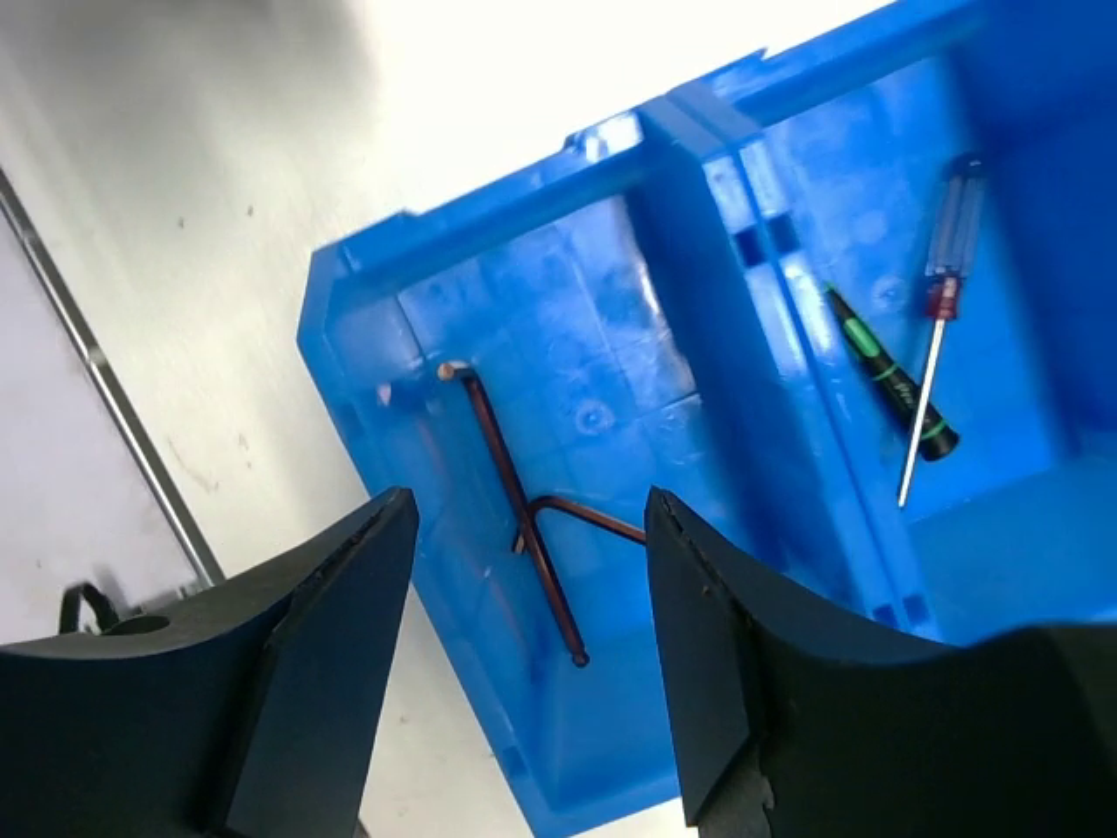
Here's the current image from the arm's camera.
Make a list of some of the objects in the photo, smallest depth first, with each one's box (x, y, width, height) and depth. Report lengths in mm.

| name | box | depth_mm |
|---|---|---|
| screwdriver | [897, 154, 87, 354] | 305 |
| screwdriver | [826, 285, 134, 176] | 314 |
| blue plastic bin | [298, 0, 819, 836] | 324 |

